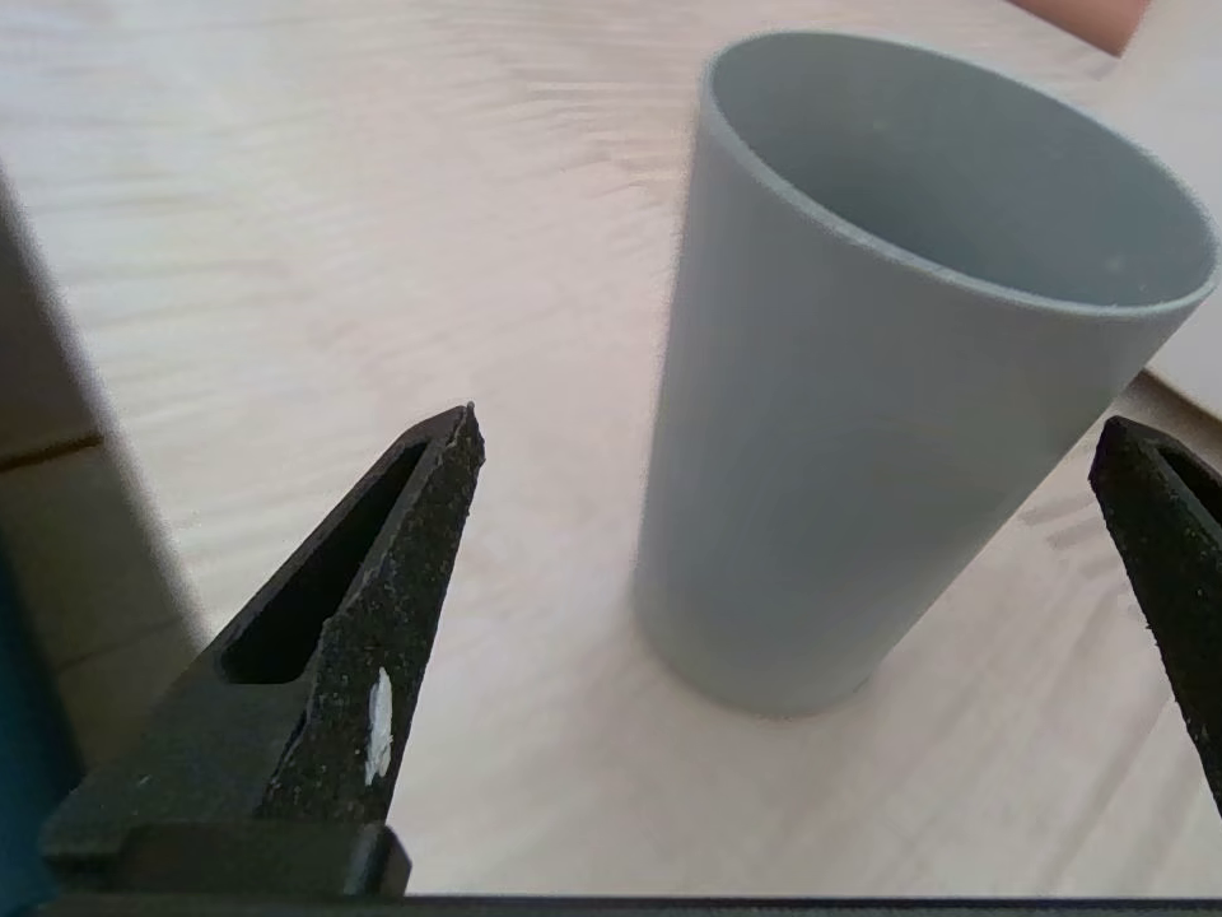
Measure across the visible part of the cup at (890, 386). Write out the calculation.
True size ≈ 7.1 cm
Edge pixels: (665, 355), (1098, 416)
Size in the image = √((1098 − 665)² + (416 − 355)²) = 437 px
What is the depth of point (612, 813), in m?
0.166
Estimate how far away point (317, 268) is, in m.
0.274
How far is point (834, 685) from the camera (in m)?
0.184
